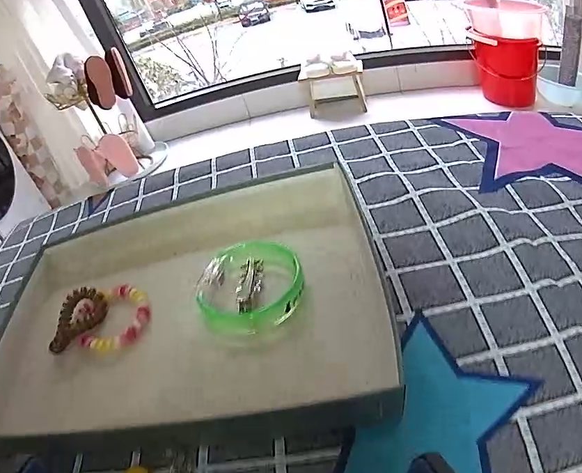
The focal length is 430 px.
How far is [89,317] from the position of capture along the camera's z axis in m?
0.296

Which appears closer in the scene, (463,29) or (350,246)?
(350,246)

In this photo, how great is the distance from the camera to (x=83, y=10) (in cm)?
166.2

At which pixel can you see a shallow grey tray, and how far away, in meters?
(182, 422), 0.186 meters

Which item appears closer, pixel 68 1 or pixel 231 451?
pixel 231 451

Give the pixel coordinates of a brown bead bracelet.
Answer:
(77, 314)

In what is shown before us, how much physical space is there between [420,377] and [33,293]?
1.087 ft

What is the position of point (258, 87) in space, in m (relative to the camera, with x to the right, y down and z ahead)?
(-0.132, -0.726, 1.984)

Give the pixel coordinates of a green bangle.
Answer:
[251, 293]

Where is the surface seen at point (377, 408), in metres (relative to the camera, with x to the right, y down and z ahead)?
(0.043, 0.079, 0.189)

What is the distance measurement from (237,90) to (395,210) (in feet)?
5.995

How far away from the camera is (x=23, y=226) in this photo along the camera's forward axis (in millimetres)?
499

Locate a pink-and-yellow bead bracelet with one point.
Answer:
(126, 321)

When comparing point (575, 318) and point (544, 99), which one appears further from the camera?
point (544, 99)

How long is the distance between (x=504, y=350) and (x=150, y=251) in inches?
11.36

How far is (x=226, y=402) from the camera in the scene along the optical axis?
229 mm

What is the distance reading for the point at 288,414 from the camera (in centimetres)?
18.7

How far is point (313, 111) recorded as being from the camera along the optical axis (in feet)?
6.263

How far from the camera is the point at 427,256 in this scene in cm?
29.1

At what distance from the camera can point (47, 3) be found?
1525 millimetres

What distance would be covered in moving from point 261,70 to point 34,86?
106.2cm
